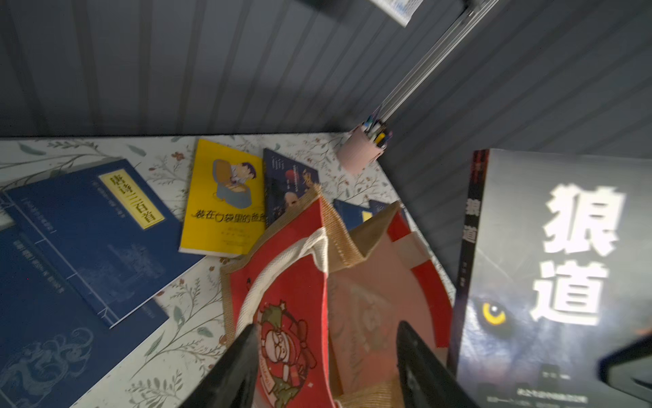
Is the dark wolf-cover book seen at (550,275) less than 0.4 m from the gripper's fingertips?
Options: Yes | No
Yes
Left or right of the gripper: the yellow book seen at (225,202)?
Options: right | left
left
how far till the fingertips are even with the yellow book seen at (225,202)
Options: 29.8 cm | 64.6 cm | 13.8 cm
29.8 cm
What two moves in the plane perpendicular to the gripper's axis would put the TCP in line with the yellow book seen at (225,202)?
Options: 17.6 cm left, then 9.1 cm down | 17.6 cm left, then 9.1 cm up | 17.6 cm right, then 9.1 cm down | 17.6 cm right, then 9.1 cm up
17.6 cm left, then 9.1 cm down
